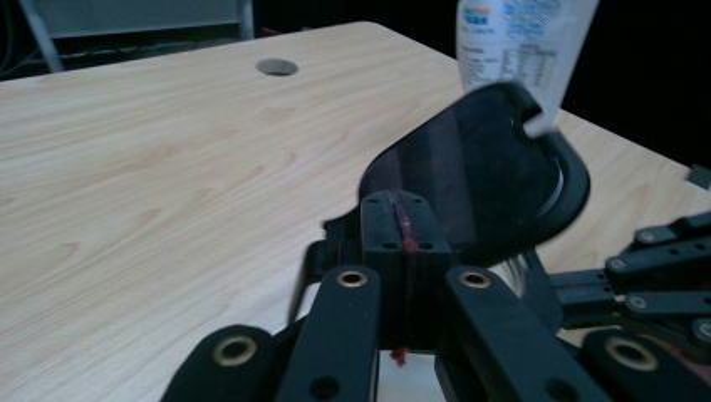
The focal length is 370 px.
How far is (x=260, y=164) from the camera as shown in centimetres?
30.0

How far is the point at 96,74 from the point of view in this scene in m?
0.367

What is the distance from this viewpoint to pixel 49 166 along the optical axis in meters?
0.265

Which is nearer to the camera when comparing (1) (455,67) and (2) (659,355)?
(2) (659,355)

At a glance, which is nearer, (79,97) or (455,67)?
(79,97)

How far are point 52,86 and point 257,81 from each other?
18.9cm

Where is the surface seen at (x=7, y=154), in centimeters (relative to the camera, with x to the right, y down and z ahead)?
(-25.7, -3.4, 26.7)

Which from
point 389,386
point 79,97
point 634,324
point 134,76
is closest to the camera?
point 634,324

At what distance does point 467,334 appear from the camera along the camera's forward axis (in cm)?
6.2

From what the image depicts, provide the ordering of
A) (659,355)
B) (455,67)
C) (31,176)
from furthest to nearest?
(455,67) → (31,176) → (659,355)

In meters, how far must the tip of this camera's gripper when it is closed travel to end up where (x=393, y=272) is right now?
0.034

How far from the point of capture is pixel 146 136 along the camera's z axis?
1.006ft

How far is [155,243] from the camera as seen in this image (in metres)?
0.230

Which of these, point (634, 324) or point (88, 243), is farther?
point (88, 243)

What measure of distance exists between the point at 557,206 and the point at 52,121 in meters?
0.378

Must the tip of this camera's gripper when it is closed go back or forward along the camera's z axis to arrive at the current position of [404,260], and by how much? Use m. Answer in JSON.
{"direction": "back", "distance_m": 0.033}

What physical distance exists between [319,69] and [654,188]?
38.2 cm

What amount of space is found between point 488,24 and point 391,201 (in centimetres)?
19.5

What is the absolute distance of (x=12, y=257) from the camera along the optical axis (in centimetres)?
20.9

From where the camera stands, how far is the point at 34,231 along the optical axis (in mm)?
223

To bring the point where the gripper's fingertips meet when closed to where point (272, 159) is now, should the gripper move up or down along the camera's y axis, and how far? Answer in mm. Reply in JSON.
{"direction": "up", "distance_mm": 42}

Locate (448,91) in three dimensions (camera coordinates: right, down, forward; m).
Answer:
(0.116, -0.138, 0.454)

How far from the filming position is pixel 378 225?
0.093 meters

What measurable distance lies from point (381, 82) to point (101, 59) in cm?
141.8

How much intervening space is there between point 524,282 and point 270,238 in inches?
6.41

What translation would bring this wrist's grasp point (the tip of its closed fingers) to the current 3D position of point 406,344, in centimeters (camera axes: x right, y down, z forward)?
(0.2, 2.5, -3.1)

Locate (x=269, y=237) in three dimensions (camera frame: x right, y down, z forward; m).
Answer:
(-0.059, 0.024, 0.247)
